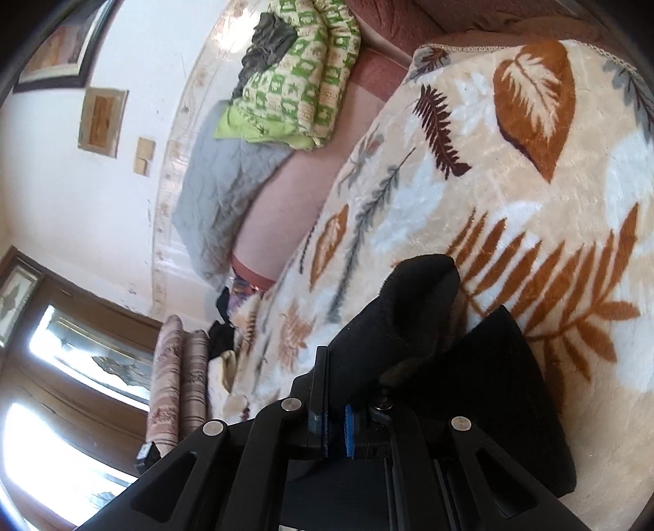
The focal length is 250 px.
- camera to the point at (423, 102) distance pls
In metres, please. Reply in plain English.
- The range from the camera to the point at (423, 102) is 0.276 m.
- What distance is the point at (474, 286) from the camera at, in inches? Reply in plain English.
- The range from the camera to the point at (474, 286) is 5.8 in.
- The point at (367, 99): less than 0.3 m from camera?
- No.
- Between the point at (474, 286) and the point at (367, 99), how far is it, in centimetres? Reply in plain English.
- The distance of the point at (367, 99) from the point at (474, 286) is about 49.3 cm.
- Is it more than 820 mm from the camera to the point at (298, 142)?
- No.
